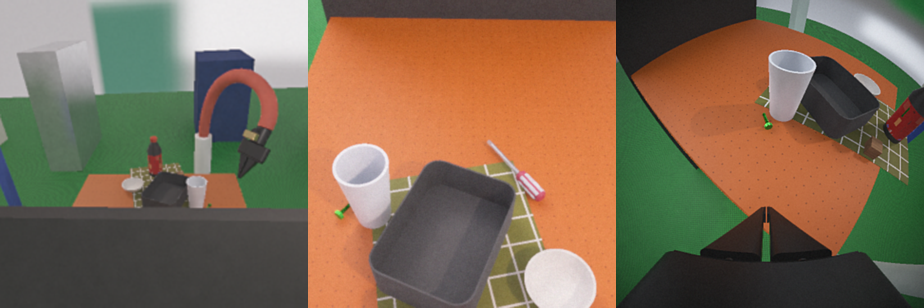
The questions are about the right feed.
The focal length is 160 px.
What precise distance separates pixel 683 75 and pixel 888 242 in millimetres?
1700

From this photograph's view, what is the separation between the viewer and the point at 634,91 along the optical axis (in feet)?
4.86

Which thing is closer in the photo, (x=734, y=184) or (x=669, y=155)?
(x=734, y=184)

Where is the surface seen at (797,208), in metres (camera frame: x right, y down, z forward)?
(0.040, 0.078, 0.213)

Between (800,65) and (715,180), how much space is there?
22.3 cm

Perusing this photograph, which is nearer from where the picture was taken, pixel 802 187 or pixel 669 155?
pixel 802 187

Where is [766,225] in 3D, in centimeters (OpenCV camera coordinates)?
(-0.4, 9.7, 20.0)

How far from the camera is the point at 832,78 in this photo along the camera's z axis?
347 millimetres

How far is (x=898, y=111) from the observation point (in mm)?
248

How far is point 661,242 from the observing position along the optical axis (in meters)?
0.82

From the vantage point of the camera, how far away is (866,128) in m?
0.30

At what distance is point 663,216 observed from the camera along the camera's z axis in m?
0.91

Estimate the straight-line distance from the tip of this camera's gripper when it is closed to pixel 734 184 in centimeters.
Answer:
8.7

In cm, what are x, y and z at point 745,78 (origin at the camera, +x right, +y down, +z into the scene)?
(-5.5, -17.6, 33.3)

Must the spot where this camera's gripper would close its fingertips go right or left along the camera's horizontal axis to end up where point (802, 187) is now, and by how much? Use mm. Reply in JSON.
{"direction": "right", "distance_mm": 52}

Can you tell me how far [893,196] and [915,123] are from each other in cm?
135.0

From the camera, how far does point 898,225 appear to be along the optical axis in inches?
39.63

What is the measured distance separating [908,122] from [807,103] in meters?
0.22

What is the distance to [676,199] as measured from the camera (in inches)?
38.73

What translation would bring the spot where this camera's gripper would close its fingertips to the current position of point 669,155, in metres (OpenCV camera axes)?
(-0.842, -0.047, 0.983)

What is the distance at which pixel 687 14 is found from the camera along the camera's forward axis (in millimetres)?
349

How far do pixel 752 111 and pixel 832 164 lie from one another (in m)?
0.17

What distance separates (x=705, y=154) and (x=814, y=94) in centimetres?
21.2
